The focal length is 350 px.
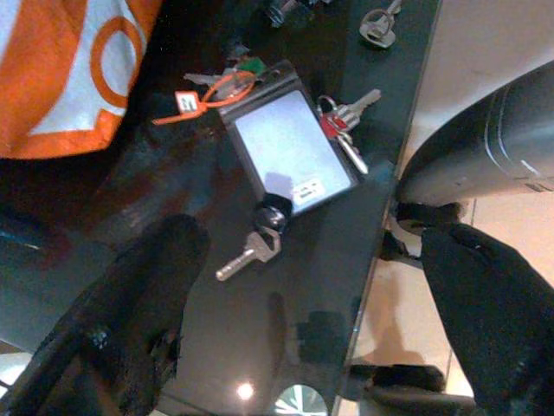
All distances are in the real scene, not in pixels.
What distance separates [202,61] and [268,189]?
126 millimetres

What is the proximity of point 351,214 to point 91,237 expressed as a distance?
189mm

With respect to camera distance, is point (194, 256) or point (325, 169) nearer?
point (194, 256)

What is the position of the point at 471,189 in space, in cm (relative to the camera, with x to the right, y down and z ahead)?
(19.1, -1.8, 34.9)

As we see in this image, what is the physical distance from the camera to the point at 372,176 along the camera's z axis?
0.815 ft

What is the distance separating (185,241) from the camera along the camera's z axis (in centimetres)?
8.9

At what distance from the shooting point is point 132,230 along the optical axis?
0.255 m

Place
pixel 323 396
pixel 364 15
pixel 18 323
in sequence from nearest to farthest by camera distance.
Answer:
pixel 323 396
pixel 18 323
pixel 364 15

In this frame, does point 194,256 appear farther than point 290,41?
No

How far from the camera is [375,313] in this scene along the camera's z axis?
802 mm

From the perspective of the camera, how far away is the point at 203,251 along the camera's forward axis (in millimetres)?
102

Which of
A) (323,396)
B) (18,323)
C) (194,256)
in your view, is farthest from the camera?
(18,323)

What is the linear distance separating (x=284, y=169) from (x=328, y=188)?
3.3cm

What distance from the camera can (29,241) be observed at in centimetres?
26.3

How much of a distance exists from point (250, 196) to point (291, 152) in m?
0.042

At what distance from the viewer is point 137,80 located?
0.286 m

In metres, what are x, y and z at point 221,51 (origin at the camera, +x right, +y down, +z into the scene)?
(-0.047, -0.126, 0.284)

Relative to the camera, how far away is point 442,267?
0.296 feet

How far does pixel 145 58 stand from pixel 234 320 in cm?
22.1

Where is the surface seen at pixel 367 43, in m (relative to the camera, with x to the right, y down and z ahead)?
(0.069, -0.129, 0.275)

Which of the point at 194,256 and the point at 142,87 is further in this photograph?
the point at 142,87

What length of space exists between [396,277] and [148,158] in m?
0.691

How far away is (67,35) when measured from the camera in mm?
209
